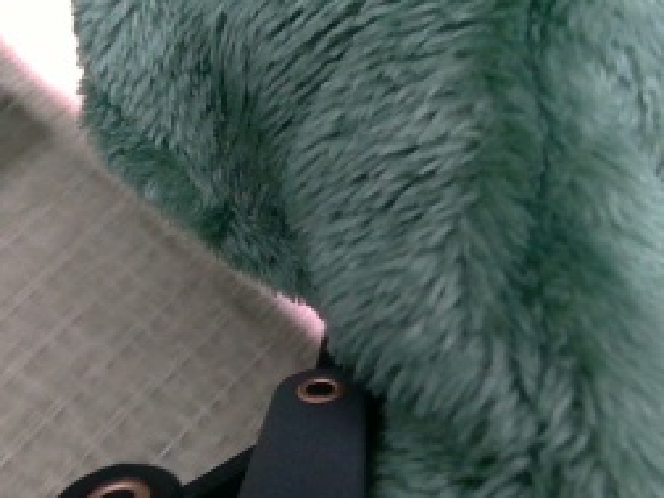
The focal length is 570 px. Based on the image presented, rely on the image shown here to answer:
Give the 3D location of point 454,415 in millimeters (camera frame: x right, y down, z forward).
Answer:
(15, 20, 66)

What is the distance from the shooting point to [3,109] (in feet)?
1.038

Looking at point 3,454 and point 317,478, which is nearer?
point 317,478

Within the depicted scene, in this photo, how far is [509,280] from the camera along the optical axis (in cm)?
6.6

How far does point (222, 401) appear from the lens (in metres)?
0.270

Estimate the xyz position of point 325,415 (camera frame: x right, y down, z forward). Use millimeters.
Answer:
(-1, 21, 74)

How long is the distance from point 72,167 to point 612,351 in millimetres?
297

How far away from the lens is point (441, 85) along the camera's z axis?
0.224 feet

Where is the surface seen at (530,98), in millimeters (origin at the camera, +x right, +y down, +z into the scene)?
(24, -18, 67)

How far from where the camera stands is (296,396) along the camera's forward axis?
7.9 cm

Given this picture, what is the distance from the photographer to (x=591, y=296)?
0.062 metres

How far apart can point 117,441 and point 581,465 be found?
25.1 cm

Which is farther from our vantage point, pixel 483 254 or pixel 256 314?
pixel 256 314

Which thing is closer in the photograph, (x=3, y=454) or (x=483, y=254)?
(x=483, y=254)

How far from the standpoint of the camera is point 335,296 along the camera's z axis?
0.077 metres

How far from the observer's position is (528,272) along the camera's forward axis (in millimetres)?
65

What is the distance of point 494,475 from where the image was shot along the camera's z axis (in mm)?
62

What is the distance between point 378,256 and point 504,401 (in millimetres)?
24

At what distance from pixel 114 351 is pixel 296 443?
23.2 cm

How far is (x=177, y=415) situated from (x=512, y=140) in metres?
0.239
